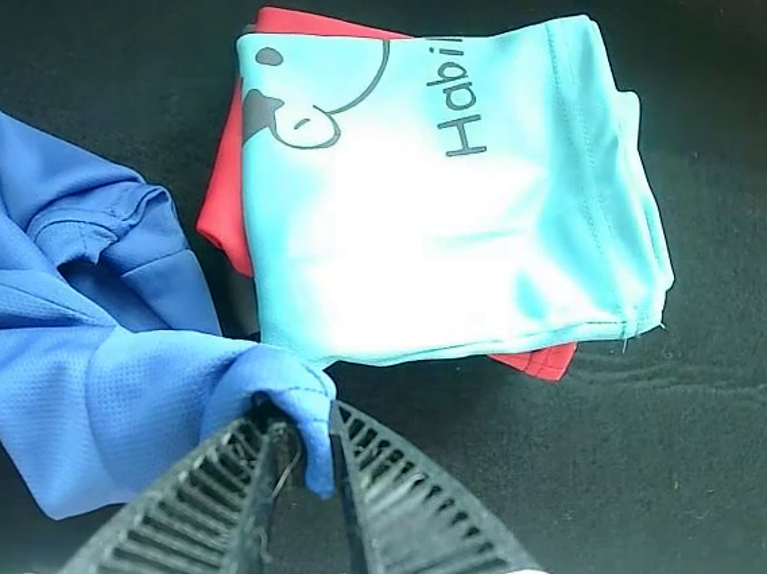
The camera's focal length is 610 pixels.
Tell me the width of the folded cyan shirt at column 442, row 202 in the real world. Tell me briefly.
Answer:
Somewhere near 0.168 m.
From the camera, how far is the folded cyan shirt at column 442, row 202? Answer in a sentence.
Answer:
I'd say 0.252 m.
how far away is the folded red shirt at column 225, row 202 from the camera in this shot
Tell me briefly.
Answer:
0.242 m from the camera.
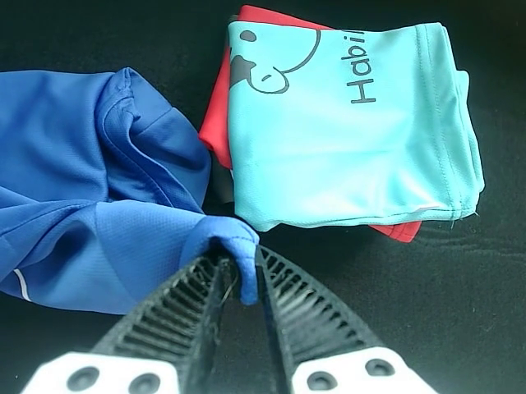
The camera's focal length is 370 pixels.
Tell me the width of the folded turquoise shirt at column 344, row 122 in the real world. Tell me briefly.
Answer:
Somewhere near 0.165 m.
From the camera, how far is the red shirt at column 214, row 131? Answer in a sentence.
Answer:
I'd say 0.242 m.
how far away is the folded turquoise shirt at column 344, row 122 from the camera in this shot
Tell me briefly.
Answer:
0.252 m from the camera.
